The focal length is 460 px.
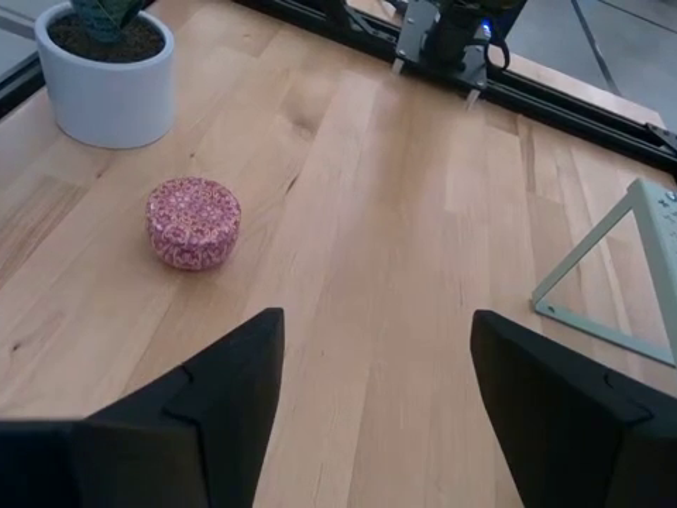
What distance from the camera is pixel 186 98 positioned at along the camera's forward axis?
436 millimetres

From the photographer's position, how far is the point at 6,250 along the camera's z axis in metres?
0.293

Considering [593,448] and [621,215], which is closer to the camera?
[593,448]

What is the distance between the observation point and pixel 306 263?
355 millimetres

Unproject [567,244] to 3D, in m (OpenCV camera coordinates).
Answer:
(0.233, -0.009, 0.462)

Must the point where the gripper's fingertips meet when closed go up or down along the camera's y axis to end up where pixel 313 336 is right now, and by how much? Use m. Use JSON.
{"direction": "down", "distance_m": 0.039}

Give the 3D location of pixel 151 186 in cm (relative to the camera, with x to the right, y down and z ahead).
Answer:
(-14.6, -5.3, 35.9)

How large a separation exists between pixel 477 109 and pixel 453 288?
0.305 m

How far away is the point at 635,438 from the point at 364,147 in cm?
43.1

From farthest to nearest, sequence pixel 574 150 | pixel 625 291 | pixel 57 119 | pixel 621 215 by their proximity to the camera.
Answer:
pixel 574 150 > pixel 625 291 > pixel 57 119 > pixel 621 215

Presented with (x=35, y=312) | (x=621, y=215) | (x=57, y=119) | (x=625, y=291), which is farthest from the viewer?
(x=625, y=291)

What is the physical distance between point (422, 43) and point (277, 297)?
43.4 centimetres

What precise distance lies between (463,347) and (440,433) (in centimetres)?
7.2

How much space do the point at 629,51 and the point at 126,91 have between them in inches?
168.72

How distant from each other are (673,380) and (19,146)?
564 millimetres

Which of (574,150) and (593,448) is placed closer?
(593,448)

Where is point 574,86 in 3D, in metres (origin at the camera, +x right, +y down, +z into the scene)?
(0.364, -0.258, 0.699)

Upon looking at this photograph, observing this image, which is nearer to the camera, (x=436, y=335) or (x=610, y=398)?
(x=610, y=398)

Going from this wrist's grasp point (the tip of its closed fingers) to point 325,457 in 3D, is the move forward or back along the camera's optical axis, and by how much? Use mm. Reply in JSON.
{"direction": "forward", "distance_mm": 160}

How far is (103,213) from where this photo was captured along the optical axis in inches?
13.01

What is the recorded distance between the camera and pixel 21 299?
0.276 m

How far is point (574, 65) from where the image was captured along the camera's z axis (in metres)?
3.060

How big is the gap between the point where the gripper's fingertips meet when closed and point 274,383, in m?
0.030

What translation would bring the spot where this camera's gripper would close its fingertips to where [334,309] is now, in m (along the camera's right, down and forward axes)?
(-0.013, 0.023, 0.227)

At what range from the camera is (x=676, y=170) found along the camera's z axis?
61.8 cm

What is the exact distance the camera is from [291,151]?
0.430 m

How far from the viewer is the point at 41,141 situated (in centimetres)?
35.6
